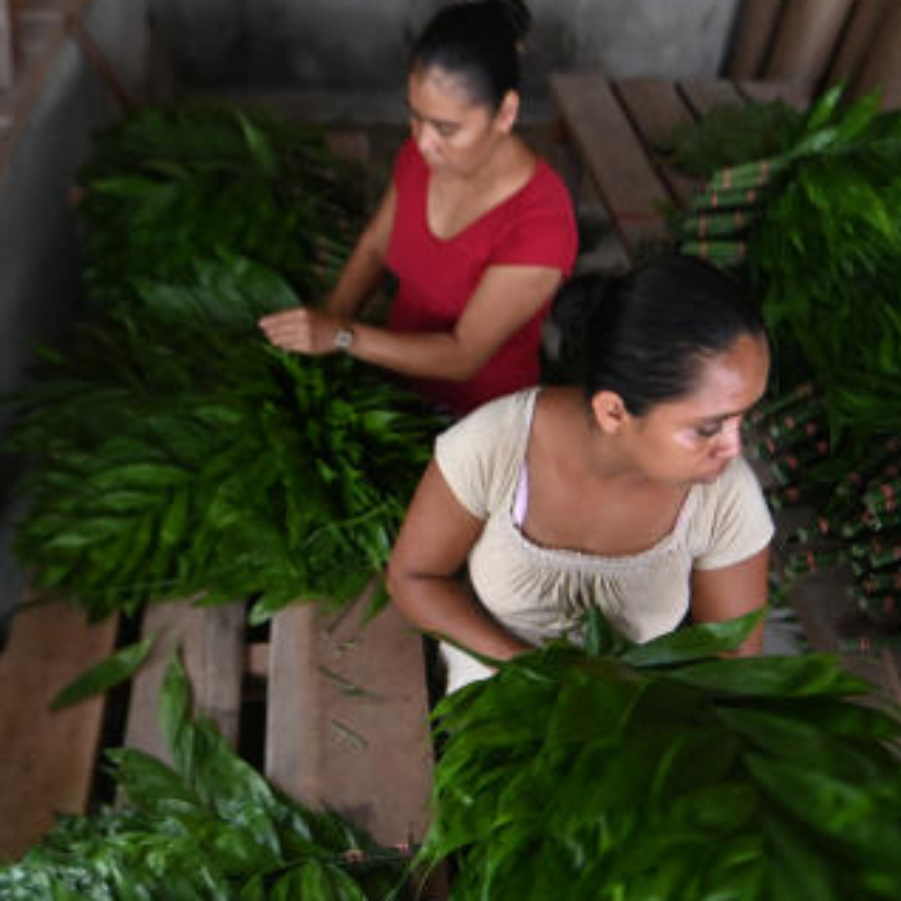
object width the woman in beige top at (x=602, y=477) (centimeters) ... 40.4
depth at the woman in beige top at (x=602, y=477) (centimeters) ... 135.1
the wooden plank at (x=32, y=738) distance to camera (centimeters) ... 155.1
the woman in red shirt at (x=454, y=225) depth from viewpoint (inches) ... 68.6
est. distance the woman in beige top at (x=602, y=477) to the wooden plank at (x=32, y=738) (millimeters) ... 850
